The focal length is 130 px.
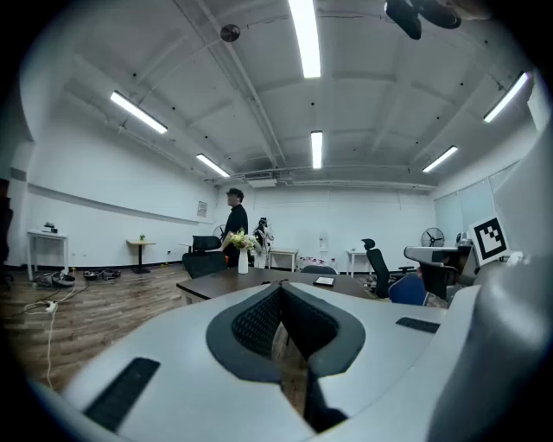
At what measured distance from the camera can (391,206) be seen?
3.293 m

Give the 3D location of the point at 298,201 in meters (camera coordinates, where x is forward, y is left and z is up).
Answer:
(4.052, -0.677, 0.586)

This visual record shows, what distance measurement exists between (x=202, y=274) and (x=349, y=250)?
11.683 ft

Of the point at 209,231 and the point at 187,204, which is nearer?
the point at 187,204

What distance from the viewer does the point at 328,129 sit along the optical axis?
2577mm

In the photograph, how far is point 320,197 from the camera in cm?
389.6

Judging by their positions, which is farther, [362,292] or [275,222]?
[275,222]

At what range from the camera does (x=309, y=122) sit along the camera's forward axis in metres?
2.401

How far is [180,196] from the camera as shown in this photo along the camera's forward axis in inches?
132.52

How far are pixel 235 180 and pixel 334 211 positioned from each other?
11.808 ft

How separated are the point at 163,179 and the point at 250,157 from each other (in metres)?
2.497

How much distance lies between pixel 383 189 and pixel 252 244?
4.417 meters

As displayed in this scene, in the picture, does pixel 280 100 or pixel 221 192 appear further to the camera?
pixel 221 192

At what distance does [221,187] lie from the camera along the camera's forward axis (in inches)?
193.13

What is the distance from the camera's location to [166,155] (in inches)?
100.16

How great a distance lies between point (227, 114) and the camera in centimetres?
208.0

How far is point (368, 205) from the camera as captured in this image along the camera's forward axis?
349.1 centimetres

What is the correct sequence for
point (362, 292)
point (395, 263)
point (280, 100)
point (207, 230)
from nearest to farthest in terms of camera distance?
point (362, 292), point (280, 100), point (395, 263), point (207, 230)

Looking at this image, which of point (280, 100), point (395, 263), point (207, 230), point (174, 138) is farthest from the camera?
point (207, 230)

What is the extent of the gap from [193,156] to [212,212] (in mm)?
2244

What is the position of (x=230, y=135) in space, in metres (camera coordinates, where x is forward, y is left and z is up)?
(2.659, 1.093, 2.000)

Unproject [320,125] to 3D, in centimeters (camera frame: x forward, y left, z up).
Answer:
(247.5, -96.4, 212.0)

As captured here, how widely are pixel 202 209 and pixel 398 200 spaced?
6.589m
